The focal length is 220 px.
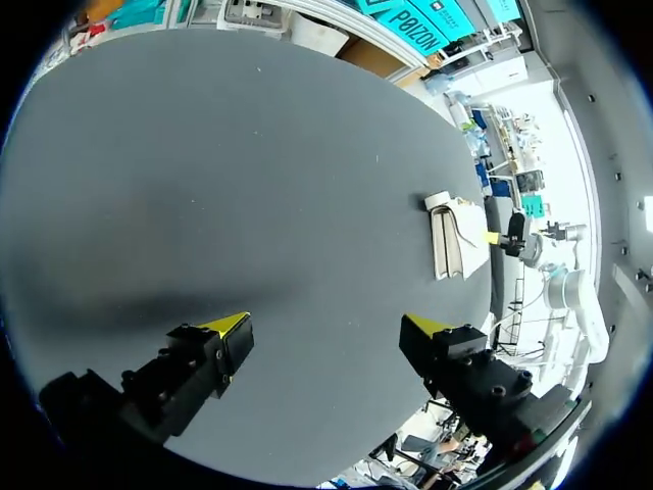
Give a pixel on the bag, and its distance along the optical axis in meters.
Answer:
[453,240], 0.339 meters

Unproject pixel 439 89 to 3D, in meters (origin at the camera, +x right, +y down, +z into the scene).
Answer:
(1.931, -2.628, 2.606)

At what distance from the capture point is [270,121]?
0.202 metres

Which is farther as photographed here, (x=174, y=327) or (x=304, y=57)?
(x=304, y=57)

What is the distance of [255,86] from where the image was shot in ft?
0.631

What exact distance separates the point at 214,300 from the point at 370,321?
0.188m

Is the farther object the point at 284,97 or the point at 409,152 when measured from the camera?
the point at 409,152

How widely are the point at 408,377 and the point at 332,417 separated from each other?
16.7 cm

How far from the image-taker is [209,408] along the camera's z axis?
0.461 ft

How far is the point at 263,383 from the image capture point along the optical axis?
0.580 feet

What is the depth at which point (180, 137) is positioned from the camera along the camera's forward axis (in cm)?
14.8

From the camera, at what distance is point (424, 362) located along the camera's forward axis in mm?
83

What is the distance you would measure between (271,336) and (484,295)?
709 mm

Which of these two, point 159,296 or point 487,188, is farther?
point 487,188

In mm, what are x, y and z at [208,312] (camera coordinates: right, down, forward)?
(-100, 59, 158)

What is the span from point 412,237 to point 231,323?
0.986ft

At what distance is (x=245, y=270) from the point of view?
0.593 ft

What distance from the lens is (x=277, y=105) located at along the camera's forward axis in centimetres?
20.7
